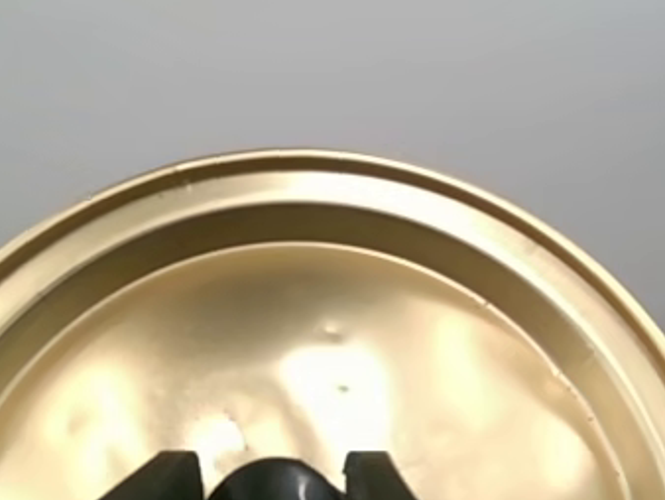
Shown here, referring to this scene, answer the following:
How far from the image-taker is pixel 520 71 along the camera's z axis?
1.538 feet

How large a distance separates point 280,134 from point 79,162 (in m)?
0.110

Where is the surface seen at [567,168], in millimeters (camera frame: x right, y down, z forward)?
(152, -52, 492)

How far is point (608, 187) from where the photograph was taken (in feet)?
1.651

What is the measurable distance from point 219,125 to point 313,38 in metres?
0.071

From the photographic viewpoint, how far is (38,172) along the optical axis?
41.5 centimetres

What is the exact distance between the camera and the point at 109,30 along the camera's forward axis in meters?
0.407

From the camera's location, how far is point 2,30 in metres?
0.396

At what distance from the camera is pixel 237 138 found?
0.436 m

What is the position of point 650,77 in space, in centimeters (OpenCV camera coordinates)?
(20.5, -11.1, 49.3)

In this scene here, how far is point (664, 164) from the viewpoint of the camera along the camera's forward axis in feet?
1.675

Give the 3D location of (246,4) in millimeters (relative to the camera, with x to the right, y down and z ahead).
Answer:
(-46, -131, 421)

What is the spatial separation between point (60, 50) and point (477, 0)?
23.4 cm

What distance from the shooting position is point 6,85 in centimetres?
40.2

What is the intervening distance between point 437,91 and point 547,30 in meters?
0.079

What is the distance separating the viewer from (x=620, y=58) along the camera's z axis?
0.484 meters
